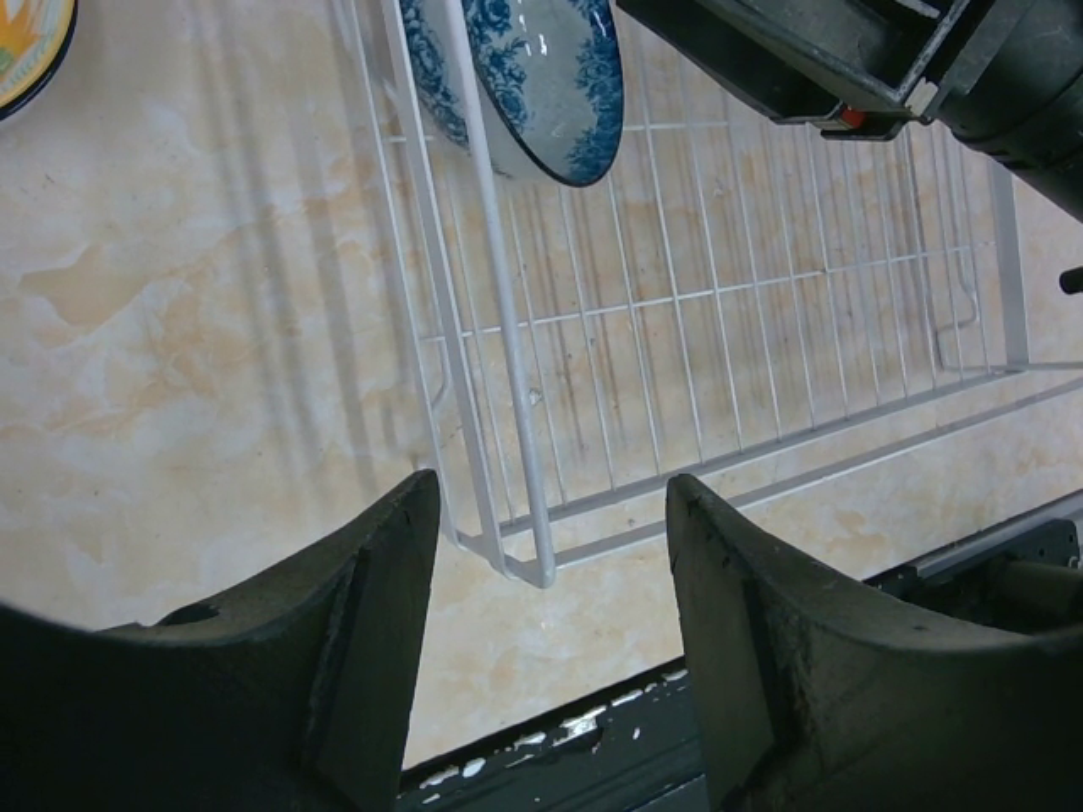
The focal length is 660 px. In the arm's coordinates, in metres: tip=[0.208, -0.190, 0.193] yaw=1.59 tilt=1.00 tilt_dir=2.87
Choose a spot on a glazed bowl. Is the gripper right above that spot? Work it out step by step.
Glazed bowl: pixel (547, 54)
Spot straight below the gripper: (402, 470)
Offset right in the picture ≈ 0.048 m
Offset up in the picture ≈ 0.182 m
Picture right, in the arm's axes = (cos(yaw), sin(yaw)) = (cos(1.59), sin(1.59)) = (-0.019, 1.000)
Picture up, in the arm's axes = (-sin(yaw), cos(yaw)) = (-1.000, -0.019)
Move = offset right × picture right + offset up × picture up = 0.048 × (-0.019, 1.000) + 0.182 × (-1.000, -0.019) = (-0.183, 0.045) m
New position = tip + move = (0.208, -0.190) + (-0.183, 0.045) = (0.025, -0.145) m
Length of the move = √((-0.183)² + 0.045²) = 0.188 m
Lined up (within 0.02 m)? 0.188 ≥ 0.02, so no
